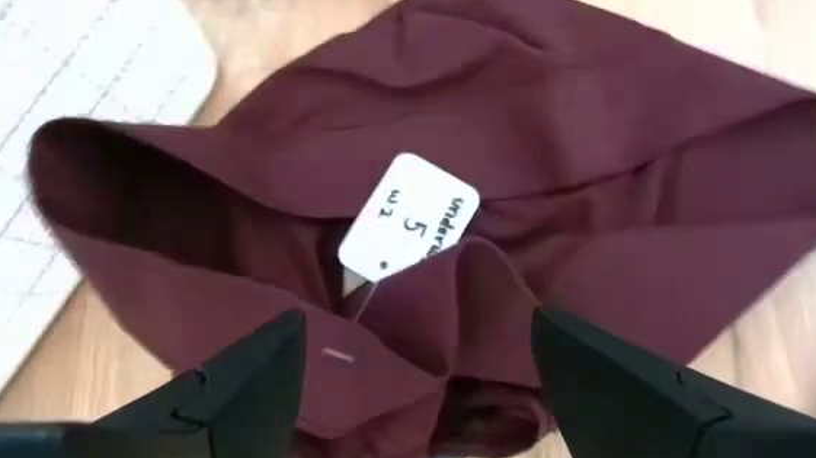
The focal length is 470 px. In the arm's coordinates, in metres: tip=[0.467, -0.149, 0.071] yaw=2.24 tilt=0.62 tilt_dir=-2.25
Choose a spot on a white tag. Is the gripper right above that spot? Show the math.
White tag: pixel (415, 215)
Spot straight below the gripper: (421, 329)
Offset right in the image ~ -0.003 m
Offset up in the image ~ 0.043 m
Image right, in the arm's axes = (cos(yaw), sin(yaw)) = (cos(2.24), sin(2.24)) = (-0.620, 0.784)
Image up, in the arm's axes = (-sin(yaw), cos(yaw)) = (-0.784, -0.620)
Move = offset right * image right + offset up * image up = -0.003 * (-0.620, 0.784) + 0.043 * (-0.784, -0.620) = (-0.032, -0.029) m
Target = tip + move = (0.467, -0.149) + (-0.032, -0.029) = (0.435, -0.178) m
Distance to move = sqrt((-0.032)**2 + (-0.029)**2) = 0.043 m
Lined up (within 0.02 m)? 0.043 >= 0.02, so no
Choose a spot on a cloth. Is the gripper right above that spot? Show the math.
Cloth: pixel (634, 149)
Spot straight below the gripper: (421, 329)
Offset right in the image ~ 0.075 m
Offset up in the image ~ 0.064 m
Image right, in the arm's axes = (cos(yaw), sin(yaw)) = (cos(2.24), sin(2.24)) = (-0.620, 0.784)
Image up, in the arm's axes = (-sin(yaw), cos(yaw)) = (-0.784, -0.620)
Move = offset right * image right + offset up * image up = 0.075 * (-0.620, 0.784) + 0.064 * (-0.784, -0.620) = (-0.097, 0.019) m
Target = tip + move = (0.467, -0.149) + (-0.097, 0.019) = (0.370, -0.130) m
Distance to move = sqrt((-0.097)**2 + 0.019**2) = 0.099 m
Lined up (within 0.02 m)? 0.099 >= 0.02, so no
